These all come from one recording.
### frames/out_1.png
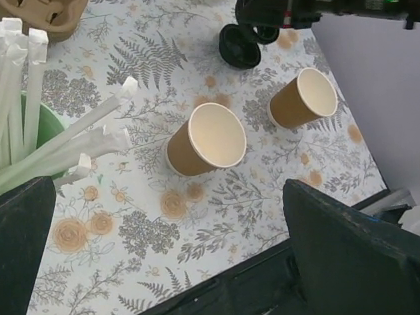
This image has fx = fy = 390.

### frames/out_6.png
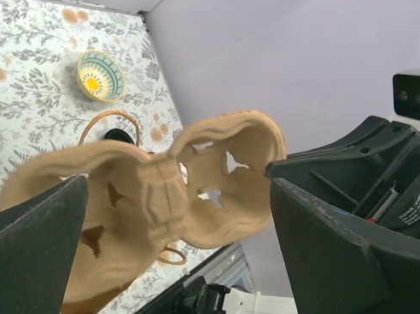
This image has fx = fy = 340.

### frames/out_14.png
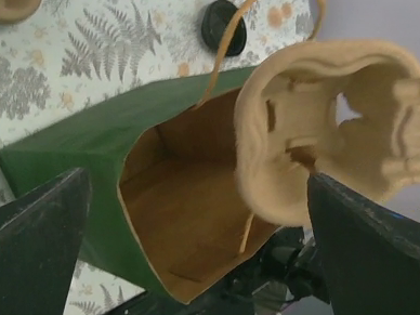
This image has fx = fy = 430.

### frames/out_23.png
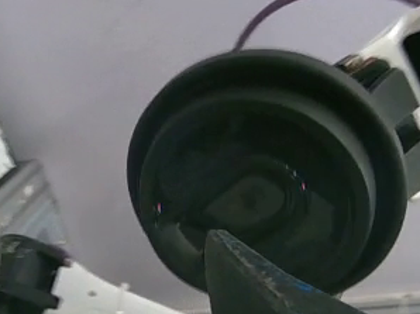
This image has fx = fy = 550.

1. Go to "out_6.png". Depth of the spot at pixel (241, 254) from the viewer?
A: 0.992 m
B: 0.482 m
A
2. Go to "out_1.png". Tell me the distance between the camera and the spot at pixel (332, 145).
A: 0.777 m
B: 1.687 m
A
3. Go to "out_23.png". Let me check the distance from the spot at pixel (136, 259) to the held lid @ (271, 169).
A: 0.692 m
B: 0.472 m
A
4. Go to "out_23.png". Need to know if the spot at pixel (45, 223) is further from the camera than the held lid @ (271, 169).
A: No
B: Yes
B
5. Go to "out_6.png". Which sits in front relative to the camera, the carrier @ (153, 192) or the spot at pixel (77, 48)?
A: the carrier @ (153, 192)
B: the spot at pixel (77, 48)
A
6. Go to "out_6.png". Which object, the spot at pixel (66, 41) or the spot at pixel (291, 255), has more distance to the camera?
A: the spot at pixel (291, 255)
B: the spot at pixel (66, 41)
B
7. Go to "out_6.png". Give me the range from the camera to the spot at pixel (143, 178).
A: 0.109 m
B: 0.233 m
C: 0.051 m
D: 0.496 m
B
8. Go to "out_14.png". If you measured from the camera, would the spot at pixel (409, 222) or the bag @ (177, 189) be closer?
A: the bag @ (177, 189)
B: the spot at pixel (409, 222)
B
